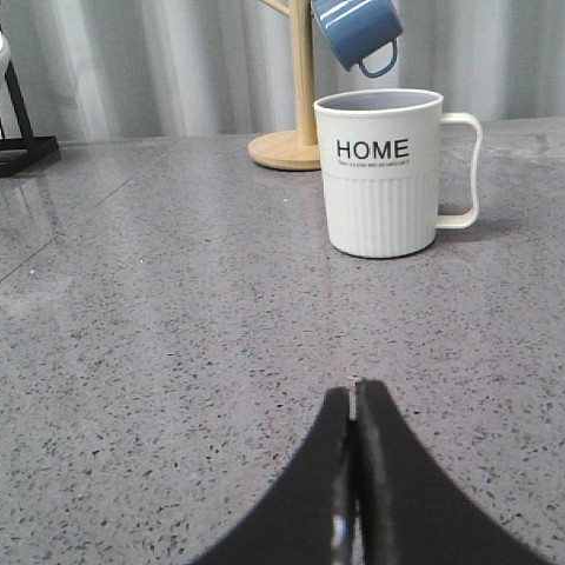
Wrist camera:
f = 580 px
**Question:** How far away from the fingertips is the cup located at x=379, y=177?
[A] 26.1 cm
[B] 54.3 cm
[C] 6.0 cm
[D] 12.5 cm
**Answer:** [A]

